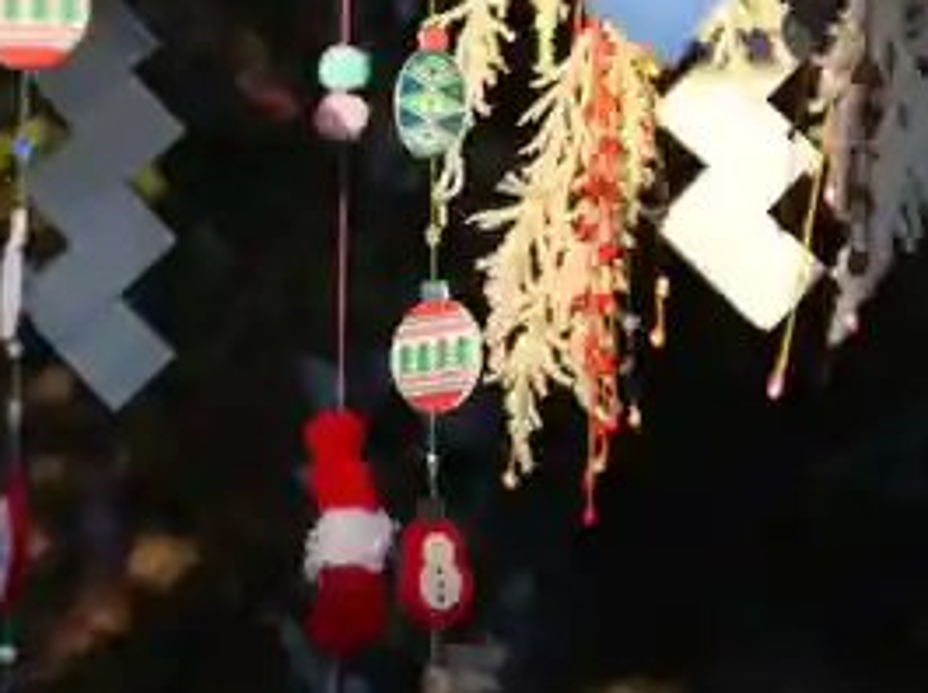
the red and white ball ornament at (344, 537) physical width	0.04 m.
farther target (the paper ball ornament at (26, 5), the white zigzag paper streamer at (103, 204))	The white zigzag paper streamer.
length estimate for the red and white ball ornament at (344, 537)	0.10 m.
